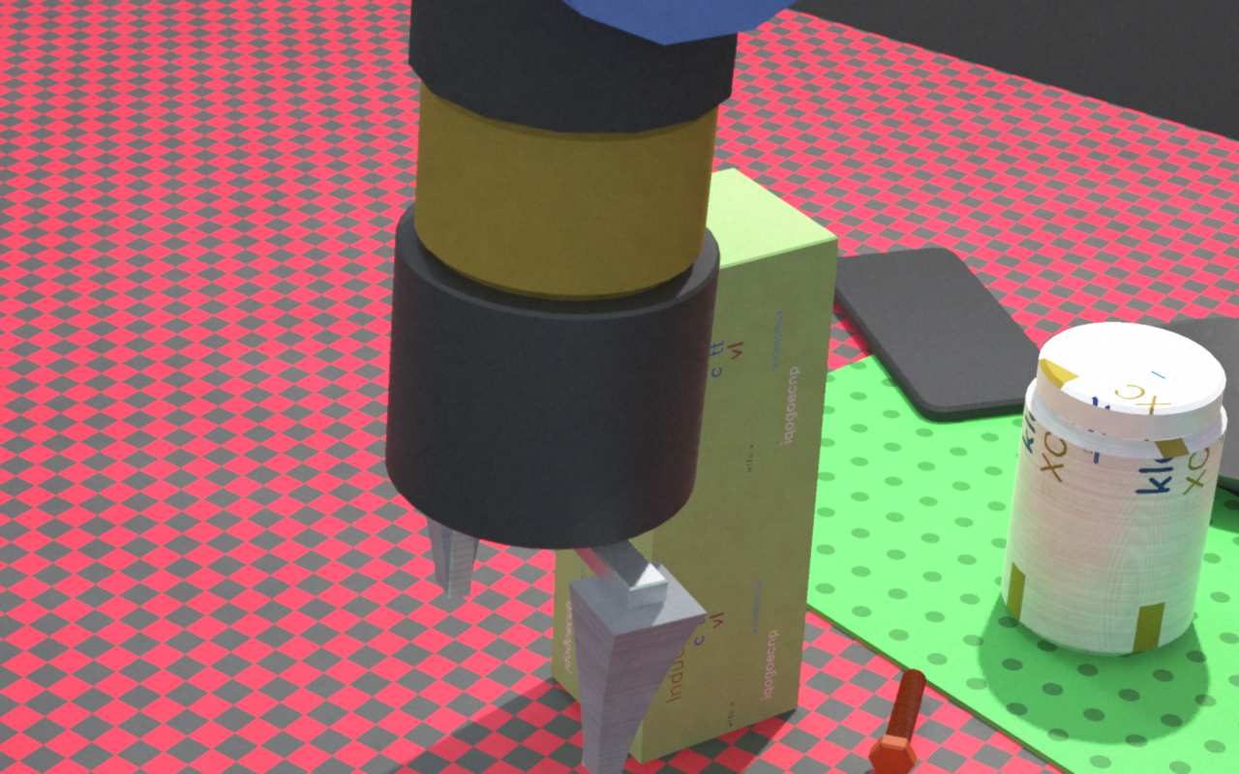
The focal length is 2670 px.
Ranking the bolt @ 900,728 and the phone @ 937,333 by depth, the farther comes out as the phone.
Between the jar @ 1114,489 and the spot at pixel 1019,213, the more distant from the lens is the spot at pixel 1019,213.
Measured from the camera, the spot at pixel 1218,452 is 105.2 cm away.
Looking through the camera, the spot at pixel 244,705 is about 103.8 cm away.
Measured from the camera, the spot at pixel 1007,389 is 125.8 cm away.
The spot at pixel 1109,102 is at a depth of 354.2 cm.
